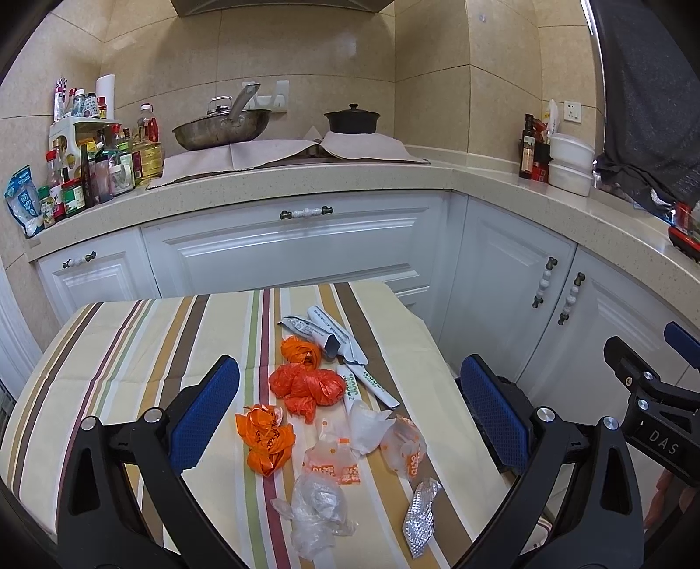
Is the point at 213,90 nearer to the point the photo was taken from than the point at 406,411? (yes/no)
no
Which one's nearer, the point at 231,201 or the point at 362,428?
point at 362,428
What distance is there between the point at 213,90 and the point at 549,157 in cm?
127.5
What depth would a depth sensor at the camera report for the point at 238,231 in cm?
55.4
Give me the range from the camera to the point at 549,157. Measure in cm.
68.5
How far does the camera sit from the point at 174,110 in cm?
72.4
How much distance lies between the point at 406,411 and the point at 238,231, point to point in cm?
49.0
